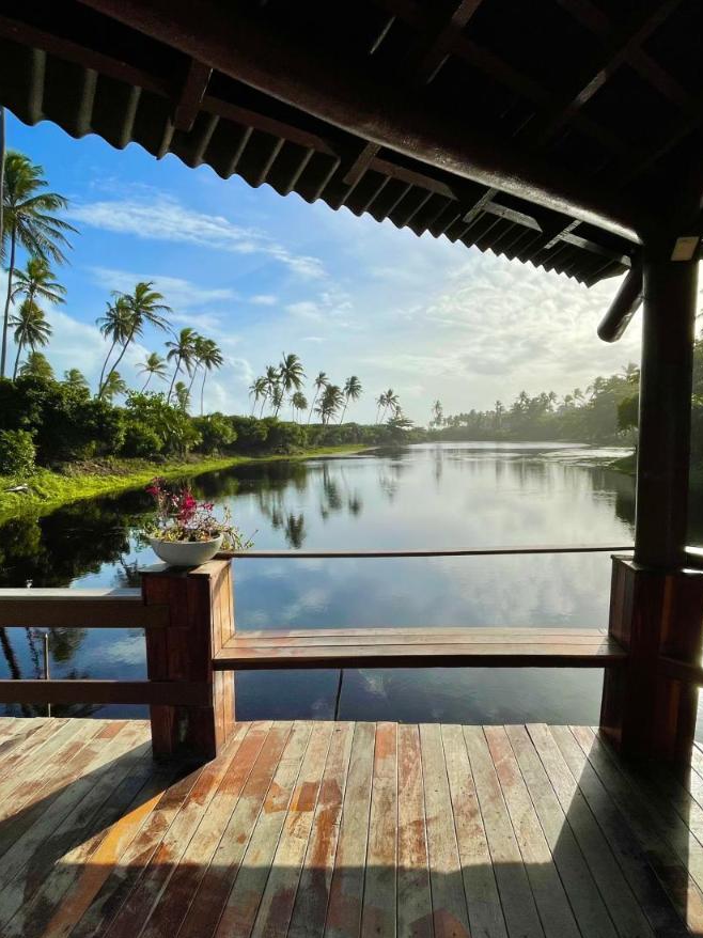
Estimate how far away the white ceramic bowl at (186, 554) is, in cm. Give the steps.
Opposite edges: (150, 546), (222, 545)
Real size: about 33.9 cm
Size in the image = sqrt((222 - 150)^2 + (546 - 545)^2) = 72 px
Focal length: about 500 px
Distance from the camera = focal length * real size / size in the image = 500 * 33.9 / 72 = 235.4 cm
